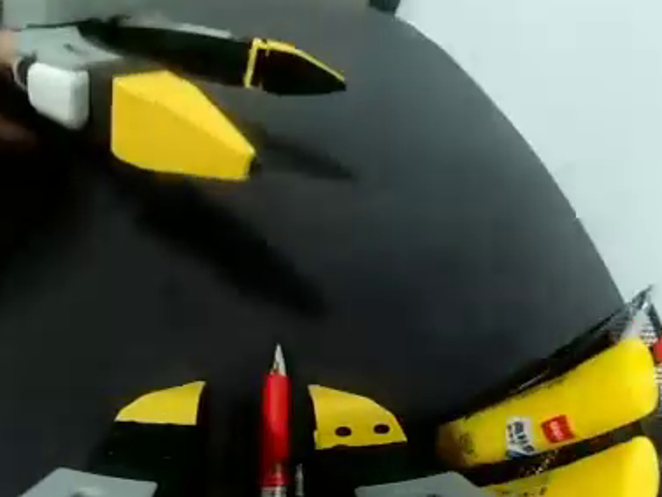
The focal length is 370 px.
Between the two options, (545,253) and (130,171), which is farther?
(545,253)

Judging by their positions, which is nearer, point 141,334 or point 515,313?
point 141,334

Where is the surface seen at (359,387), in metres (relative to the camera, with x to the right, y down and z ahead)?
(0.015, 0.067, 0.172)

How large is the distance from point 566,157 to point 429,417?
15.69 inches

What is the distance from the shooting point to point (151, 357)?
0.14 metres

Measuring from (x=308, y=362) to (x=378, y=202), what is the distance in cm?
12.8

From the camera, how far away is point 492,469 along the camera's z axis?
5.19 inches

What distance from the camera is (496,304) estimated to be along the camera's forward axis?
24.1 cm

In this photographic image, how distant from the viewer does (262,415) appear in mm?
143

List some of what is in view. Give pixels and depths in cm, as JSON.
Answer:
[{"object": "red pen", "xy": [273, 473], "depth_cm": 12.6}]

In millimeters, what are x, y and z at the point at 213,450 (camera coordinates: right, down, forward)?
(-44, 84, 130)

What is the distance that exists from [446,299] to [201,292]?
0.15m

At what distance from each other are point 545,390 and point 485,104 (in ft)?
1.55

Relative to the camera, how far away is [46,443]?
100 mm

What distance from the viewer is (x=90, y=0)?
11.7 cm

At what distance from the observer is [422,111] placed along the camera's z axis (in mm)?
378

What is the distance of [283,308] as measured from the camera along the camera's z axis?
0.18 metres

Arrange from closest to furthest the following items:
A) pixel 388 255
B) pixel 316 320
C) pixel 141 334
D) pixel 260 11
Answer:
pixel 141 334 < pixel 316 320 < pixel 388 255 < pixel 260 11
